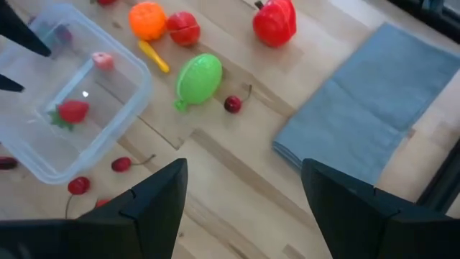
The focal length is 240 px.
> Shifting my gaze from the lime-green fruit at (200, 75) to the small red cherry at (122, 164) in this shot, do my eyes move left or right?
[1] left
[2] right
[1]
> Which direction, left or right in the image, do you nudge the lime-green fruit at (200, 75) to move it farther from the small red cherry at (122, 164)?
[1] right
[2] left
[1]
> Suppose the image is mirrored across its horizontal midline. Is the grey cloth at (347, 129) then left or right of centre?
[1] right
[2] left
[1]
